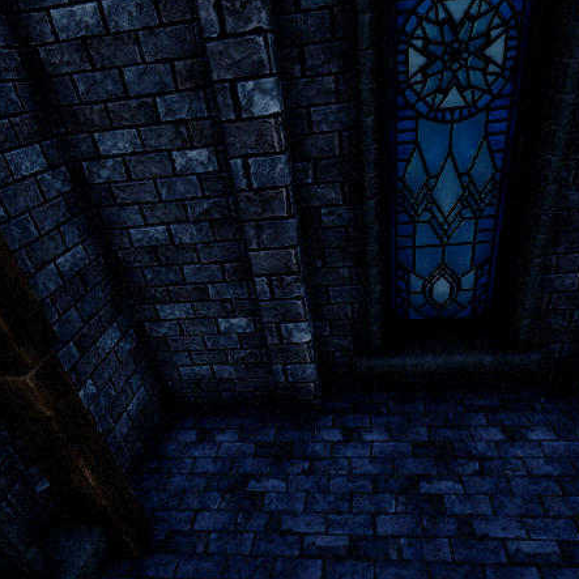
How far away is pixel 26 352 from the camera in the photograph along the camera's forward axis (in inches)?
91.8

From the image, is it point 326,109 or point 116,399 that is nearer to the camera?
point 326,109

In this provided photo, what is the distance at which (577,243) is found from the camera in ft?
11.2

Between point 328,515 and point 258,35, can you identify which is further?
point 328,515

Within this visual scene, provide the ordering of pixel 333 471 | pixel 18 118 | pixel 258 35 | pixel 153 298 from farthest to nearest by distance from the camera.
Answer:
pixel 153 298 > pixel 333 471 > pixel 18 118 > pixel 258 35

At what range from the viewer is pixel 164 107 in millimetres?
3218

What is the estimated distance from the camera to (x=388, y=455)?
3670 millimetres

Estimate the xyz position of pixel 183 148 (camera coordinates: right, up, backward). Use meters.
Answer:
(-0.79, 1.05, -3.33)

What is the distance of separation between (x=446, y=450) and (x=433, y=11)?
347cm

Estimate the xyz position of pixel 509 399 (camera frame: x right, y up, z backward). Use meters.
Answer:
(2.24, -1.13, -4.06)

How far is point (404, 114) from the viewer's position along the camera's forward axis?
340 cm

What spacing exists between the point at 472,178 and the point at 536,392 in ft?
7.49

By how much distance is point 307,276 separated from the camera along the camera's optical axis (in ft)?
12.8

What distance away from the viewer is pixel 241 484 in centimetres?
364

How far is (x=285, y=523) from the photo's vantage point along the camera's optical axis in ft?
10.6

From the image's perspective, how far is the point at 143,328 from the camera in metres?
4.21

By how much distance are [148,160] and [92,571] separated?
2.97 metres

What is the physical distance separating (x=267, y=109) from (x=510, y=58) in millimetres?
1804

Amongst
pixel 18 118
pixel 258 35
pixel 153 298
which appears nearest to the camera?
pixel 258 35

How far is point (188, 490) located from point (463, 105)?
13.0ft

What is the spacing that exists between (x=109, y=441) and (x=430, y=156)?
364 centimetres

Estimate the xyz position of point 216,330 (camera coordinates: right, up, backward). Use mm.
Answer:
(-705, -413, -4093)

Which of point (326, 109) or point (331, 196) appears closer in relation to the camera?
point (326, 109)
